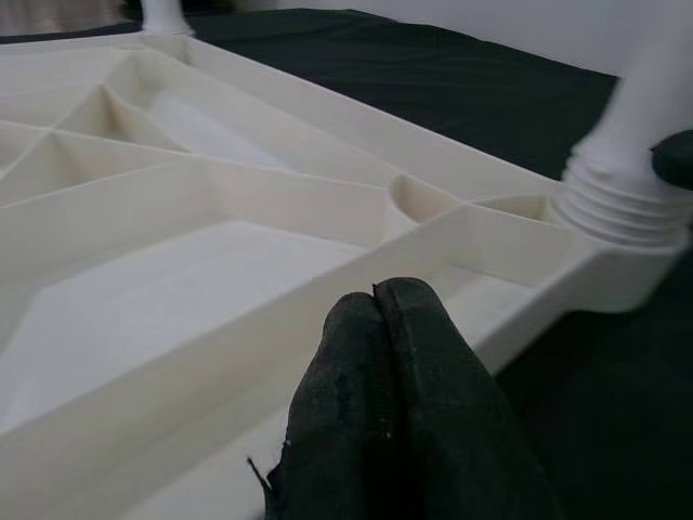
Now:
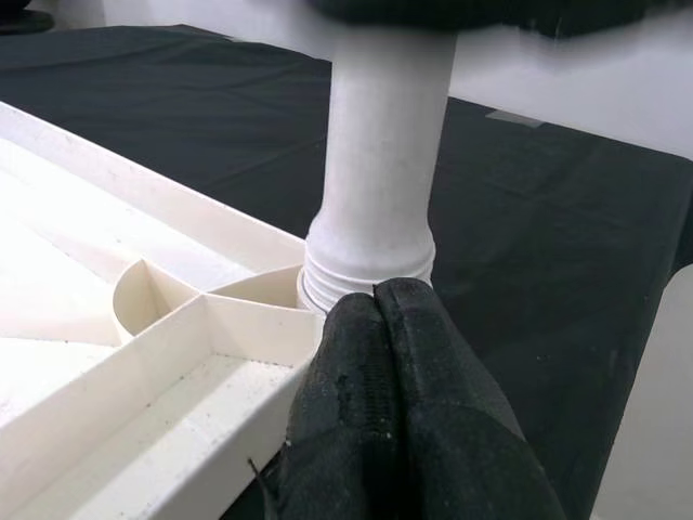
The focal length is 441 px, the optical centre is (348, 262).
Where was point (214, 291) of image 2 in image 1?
[476, 203]
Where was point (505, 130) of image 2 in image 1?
out of view
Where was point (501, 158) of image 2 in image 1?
out of view
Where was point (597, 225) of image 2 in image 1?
out of view
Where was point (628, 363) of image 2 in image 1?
out of view
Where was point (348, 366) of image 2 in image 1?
on the gripper
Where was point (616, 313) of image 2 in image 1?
out of view
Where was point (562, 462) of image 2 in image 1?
out of view
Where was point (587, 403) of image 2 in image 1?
out of view
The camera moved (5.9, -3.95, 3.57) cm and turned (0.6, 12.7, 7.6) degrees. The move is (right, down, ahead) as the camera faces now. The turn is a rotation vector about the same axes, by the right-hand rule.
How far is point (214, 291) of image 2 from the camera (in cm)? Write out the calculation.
Same point in image 1: (476, 203)
Lens distortion: small
Without the rotation = (476, 203) rotated by (-0.6, -12.7, -7.6) degrees = (367, 200)
Parallax in x = 367 - 214 = 153 px
Pixels from centre = 367 - 348 = 19 px
Depth = (focal length * move right - pixels from centre * move ahead) / parallax = (441 * 5.9 - 19 * 3.57) / 153 = (2601.9 - 67.83) / 153 = 2534.07 / 153 = 16.6 cm
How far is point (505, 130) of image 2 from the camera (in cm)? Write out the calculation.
Same point in image 1: out of view, so can't triangulate
Depth by eye: about 46.9 cm
